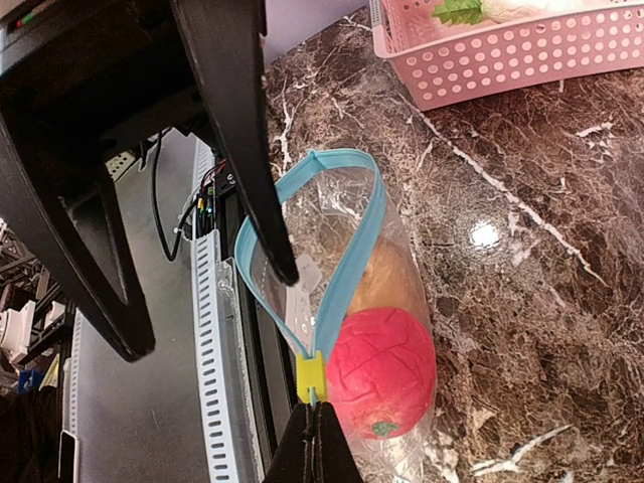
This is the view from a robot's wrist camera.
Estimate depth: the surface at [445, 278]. About 246mm
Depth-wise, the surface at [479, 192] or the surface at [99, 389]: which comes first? The surface at [479, 192]
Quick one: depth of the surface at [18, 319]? About 652mm
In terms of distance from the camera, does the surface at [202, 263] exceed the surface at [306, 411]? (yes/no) Yes
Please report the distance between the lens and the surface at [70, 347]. About 532mm
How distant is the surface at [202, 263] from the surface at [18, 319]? About 699mm
